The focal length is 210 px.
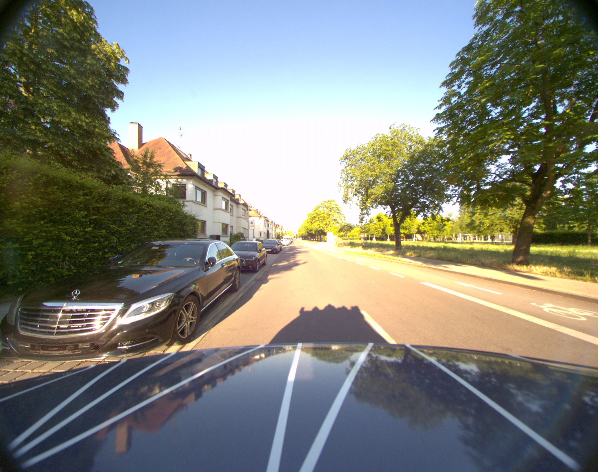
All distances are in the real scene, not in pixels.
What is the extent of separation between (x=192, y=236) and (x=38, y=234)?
7.18 m

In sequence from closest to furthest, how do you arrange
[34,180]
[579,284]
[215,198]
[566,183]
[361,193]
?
[34,180]
[579,284]
[566,183]
[361,193]
[215,198]

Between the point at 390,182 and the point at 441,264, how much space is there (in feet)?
26.4

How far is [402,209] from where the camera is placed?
18480 mm

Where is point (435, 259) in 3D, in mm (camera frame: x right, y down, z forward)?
(8242, 1281, 12826)

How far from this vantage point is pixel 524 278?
24.0 ft

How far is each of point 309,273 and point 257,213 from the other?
43442 millimetres

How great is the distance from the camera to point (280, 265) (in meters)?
13.0

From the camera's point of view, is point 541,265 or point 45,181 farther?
point 541,265

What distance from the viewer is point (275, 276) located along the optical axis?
9.27 metres

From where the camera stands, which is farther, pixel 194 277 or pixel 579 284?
pixel 579 284

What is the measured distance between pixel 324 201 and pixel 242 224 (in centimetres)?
2964

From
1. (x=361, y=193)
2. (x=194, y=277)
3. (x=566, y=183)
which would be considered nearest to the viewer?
(x=194, y=277)

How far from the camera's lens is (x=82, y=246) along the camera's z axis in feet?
18.9

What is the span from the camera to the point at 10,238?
4249mm

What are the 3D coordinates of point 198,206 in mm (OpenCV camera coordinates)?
(-9515, -2973, 19650)

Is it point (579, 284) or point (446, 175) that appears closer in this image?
point (579, 284)

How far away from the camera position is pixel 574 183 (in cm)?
869

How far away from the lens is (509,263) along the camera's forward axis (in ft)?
30.3

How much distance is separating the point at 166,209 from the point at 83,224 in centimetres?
403

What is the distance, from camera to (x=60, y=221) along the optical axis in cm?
511

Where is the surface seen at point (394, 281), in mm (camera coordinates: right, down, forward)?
(3439, 1563, 7678)

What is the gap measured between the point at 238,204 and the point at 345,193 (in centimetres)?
1987
